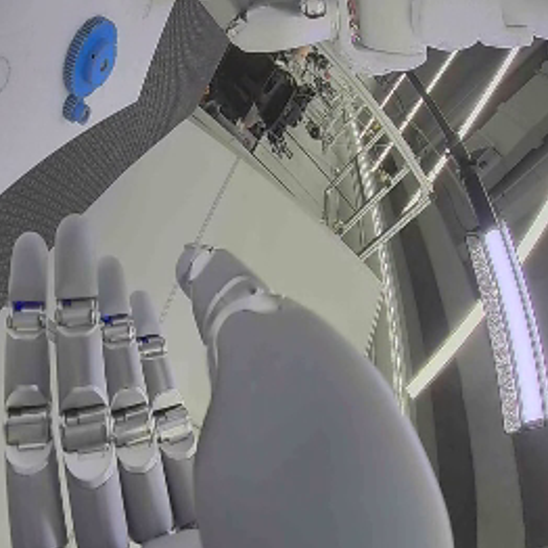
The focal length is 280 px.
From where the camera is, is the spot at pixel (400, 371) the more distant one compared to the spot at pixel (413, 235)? No
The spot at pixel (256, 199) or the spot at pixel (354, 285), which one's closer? Pretty sure it's the spot at pixel (256, 199).
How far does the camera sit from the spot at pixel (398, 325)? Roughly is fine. Its depth is about 2.4 m.
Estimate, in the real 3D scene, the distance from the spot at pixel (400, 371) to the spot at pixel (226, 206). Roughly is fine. 1.8 m
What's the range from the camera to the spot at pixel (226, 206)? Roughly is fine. The camera is 1.1 m from the spot at pixel (226, 206).
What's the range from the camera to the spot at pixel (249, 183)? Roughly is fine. About 1.2 m.
